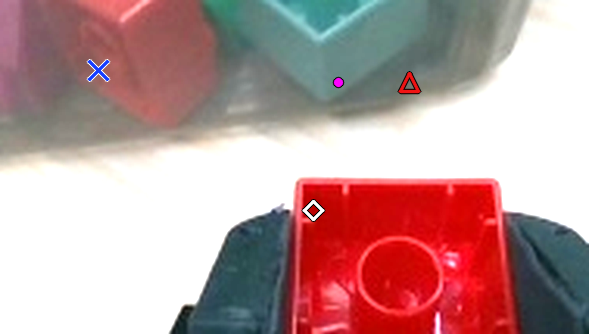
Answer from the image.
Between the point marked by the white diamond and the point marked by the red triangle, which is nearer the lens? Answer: point marked by the white diamond
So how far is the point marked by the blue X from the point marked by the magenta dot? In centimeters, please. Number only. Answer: 5
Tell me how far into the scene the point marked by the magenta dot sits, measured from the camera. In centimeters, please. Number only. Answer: 15
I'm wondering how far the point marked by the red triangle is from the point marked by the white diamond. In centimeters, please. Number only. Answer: 7
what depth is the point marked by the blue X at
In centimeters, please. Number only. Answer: 14
